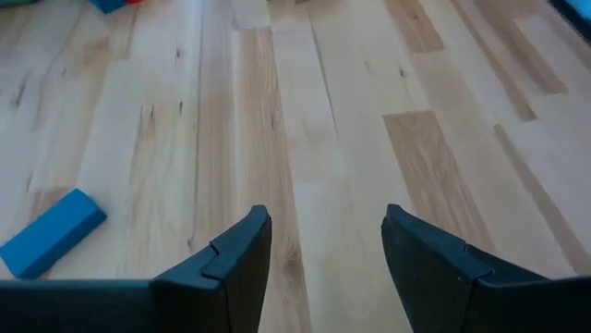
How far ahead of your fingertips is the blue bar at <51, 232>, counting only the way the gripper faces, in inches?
~3.2in
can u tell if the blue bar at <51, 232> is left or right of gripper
Left
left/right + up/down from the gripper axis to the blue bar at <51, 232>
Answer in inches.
Left by 7.2in, down by 2.2in
